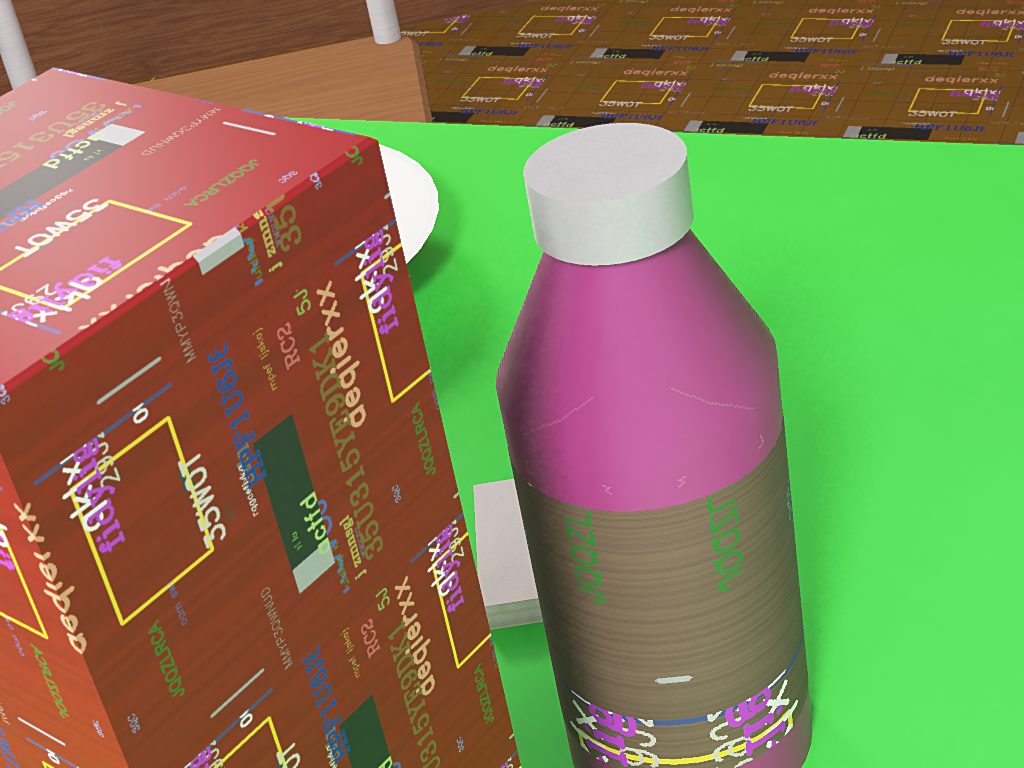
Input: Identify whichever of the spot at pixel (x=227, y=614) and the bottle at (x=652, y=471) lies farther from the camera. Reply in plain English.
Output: I'd go with the bottle at (x=652, y=471).
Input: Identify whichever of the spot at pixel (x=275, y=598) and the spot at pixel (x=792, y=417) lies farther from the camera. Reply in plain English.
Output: I'd go with the spot at pixel (x=792, y=417).
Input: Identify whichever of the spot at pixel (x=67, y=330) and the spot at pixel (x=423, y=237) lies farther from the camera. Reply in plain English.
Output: I'd go with the spot at pixel (x=423, y=237).
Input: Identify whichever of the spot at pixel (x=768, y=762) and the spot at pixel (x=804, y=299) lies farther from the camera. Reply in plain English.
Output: I'd go with the spot at pixel (x=804, y=299).
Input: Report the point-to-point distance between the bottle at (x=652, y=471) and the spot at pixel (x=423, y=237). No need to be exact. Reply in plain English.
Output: 255 millimetres or so.
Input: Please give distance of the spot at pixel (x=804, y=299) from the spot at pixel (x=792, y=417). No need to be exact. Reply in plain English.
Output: Looks like 61 millimetres.
